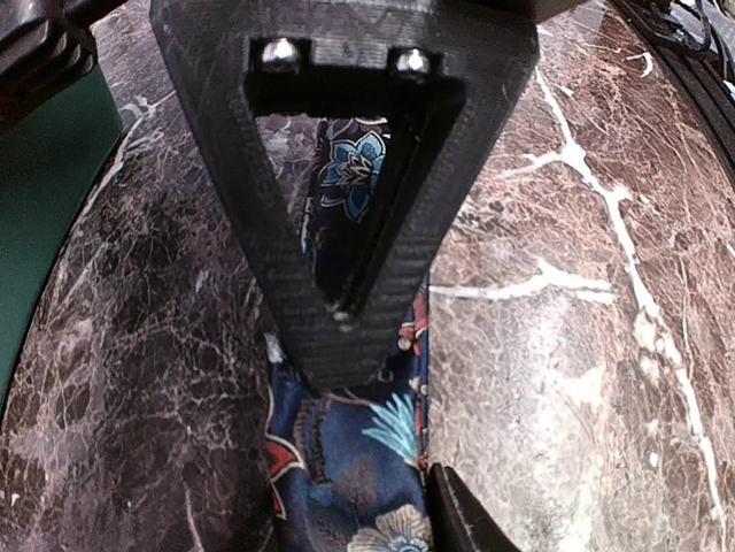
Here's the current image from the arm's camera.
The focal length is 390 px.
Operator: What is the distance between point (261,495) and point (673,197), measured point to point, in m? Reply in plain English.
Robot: The estimated distance from point (673,197) to point (261,495) is 0.208 metres.
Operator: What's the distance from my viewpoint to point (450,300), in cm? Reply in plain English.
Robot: Point (450,300) sits 12.3 centimetres from the camera.
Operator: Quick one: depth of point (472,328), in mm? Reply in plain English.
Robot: The depth of point (472,328) is 118 millimetres.
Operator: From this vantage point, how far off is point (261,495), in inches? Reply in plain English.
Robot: In camera coordinates, point (261,495) has a depth of 3.8 inches.
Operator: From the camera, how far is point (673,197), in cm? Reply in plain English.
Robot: In camera coordinates, point (673,197) has a depth of 14.3 centimetres.
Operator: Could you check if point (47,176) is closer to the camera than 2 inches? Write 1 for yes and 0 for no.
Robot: 0
